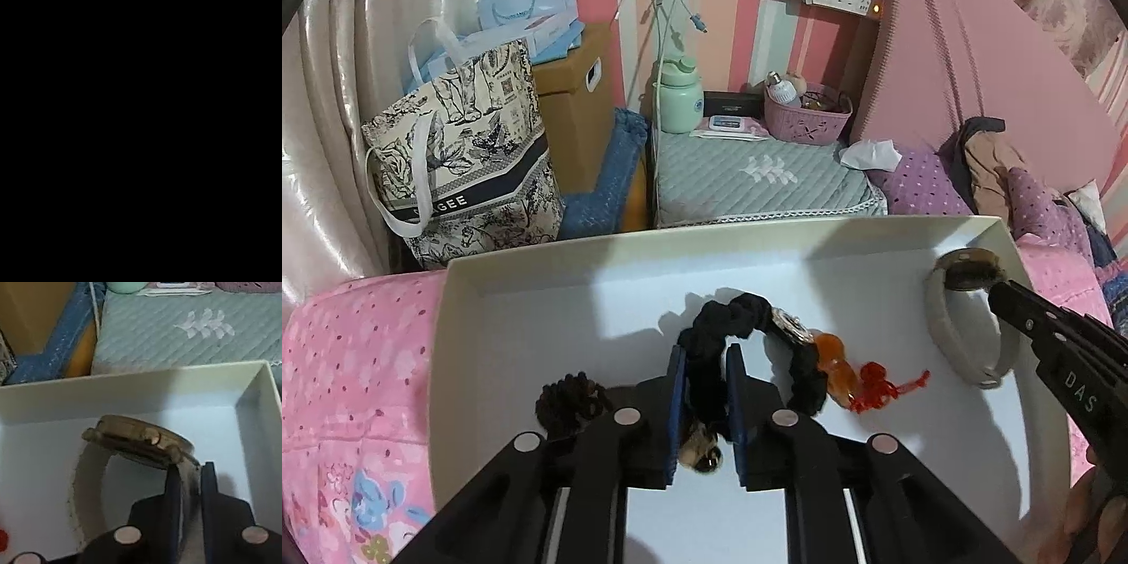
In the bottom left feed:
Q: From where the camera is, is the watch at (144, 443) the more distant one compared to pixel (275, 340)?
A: nope
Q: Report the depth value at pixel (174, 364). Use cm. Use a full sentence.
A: Pixel (174, 364) lies at roughly 57.0 cm from the camera.
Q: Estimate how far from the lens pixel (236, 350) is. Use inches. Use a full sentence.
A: Pixel (236, 350) lies at roughly 22.0 in from the camera.
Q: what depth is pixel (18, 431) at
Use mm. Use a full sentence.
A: Seen from the camera, pixel (18, 431) lies at a depth of 183 mm.
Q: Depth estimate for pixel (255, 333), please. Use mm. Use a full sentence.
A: Pixel (255, 333) sits 573 mm from the camera.
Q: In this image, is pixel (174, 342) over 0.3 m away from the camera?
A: yep
